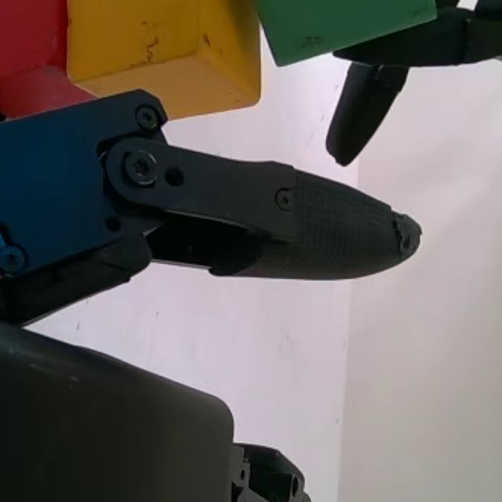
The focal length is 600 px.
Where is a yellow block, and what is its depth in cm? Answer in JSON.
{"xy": [160, 0], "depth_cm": 17.0}
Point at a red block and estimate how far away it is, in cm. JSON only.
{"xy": [8, 64], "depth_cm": 18.9}
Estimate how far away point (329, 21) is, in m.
0.186
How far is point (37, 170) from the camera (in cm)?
8.7
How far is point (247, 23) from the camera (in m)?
0.191
